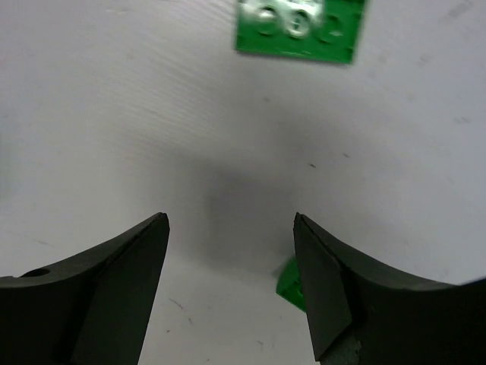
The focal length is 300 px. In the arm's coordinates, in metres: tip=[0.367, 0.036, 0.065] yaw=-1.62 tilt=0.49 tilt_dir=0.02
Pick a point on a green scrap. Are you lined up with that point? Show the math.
Green scrap: pixel (288, 287)
Spot straight below the gripper: (237, 180)
Error right in the image ≈ 0.037 m
Error up in the image ≈ -0.070 m
Image right, in the arm's axes = (cos(yaw), sin(yaw)) = (cos(-1.62), sin(-1.62)) = (-0.049, -0.999)
Image up, in the arm's axes = (-sin(yaw), cos(yaw)) = (0.999, -0.049)
Move = error right · image right + error up · image up = 0.037 · (-0.049, -0.999) + (-0.070) · (0.999, -0.049) = (-0.072, -0.034) m
Target = tip + move = (0.367, 0.036) + (-0.072, -0.034) = (0.295, 0.002) m
Length of the move = √((-0.072)² + (-0.034)²) = 0.080 m
Lined up (within 0.02 m)? 0.080 ≥ 0.02, so no
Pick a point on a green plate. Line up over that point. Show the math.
Green plate: pixel (298, 26)
Spot straight below the gripper: (237, 180)
Error right in the image ≈ 0.032 m
Error up in the image ≈ 0.091 m
Image right, in the arm's axes = (cos(yaw), sin(yaw)) = (cos(-1.62), sin(-1.62)) = (-0.049, -0.999)
Image up, in the arm's axes = (-sin(yaw), cos(yaw)) = (0.999, -0.049)
Move = error right · image right + error up · image up = 0.032 · (-0.049, -0.999) + 0.091 · (0.999, -0.049) = (0.089, -0.036) m
Target = tip + move = (0.367, 0.036) + (0.089, -0.036) = (0.456, 0.000) m
Length of the move = √(0.089² + (-0.036)²) = 0.096 m
Lined up already (within 0.02 m)? 0.096 ≥ 0.02, so no
